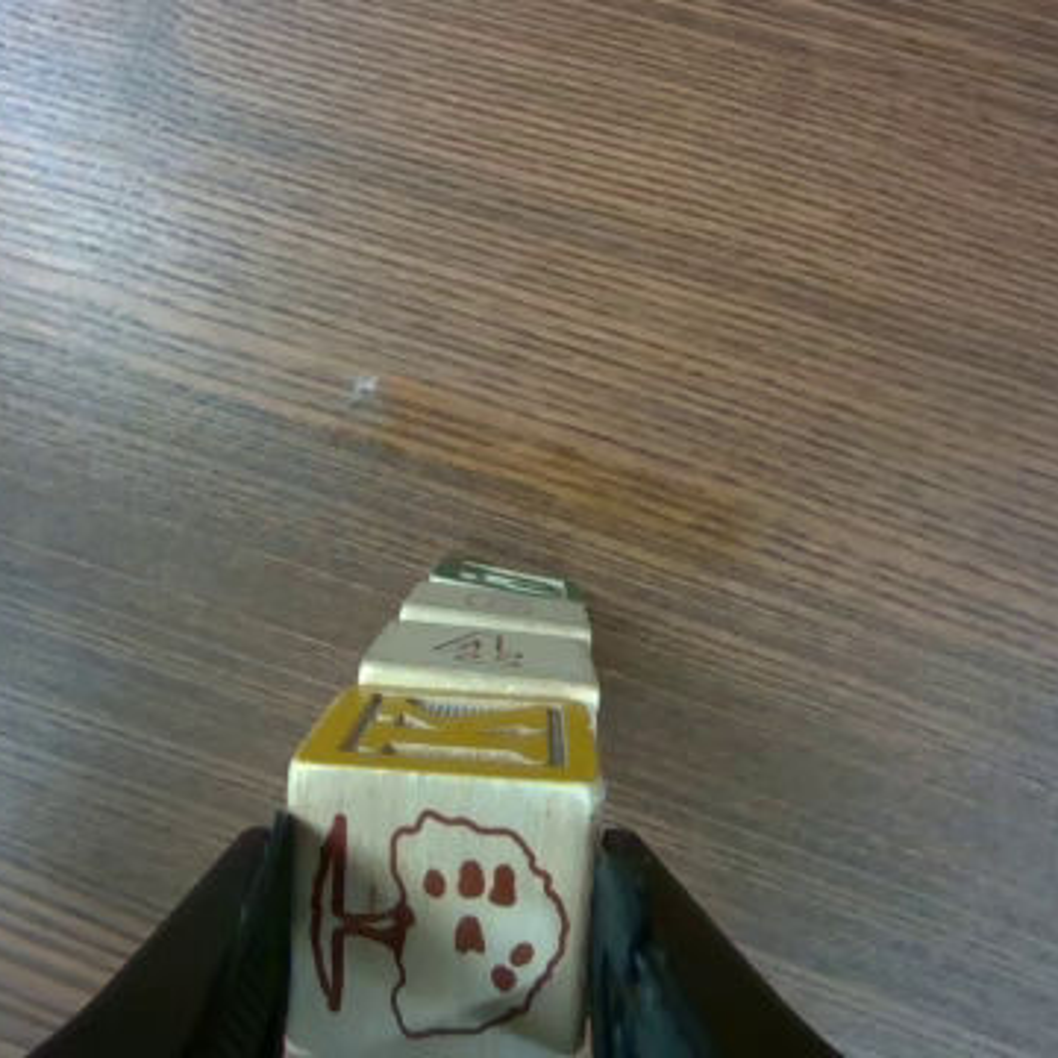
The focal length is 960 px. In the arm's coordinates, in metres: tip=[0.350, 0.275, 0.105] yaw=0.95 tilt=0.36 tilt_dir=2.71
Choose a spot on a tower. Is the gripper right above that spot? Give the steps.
Tower: at (477, 662)
Spot straight below the gripper: (441, 875)
Offset right in the picture ~ 0.002 m
Offset up in the picture ~ 0.015 m
Picture right, in the arm's axes = (cos(yaw), sin(yaw)) = (cos(0.95), sin(0.95)) = (0.582, 0.813)
Picture up, in the arm's axes = (-sin(yaw), cos(yaw)) = (-0.813, 0.582)
Move = offset right * picture right + offset up * picture up = 0.002 * (0.582, 0.813) + 0.015 * (-0.813, 0.582) = (-0.011, 0.010) m
New position = tip + move = (0.350, 0.275) + (-0.011, 0.010) = (0.339, 0.285) m
Distance to move = sqrt((-0.011)**2 + 0.010**2) = 0.015 m
Lined up (within 0.02 m)? 0.015 < 0.02, so yes
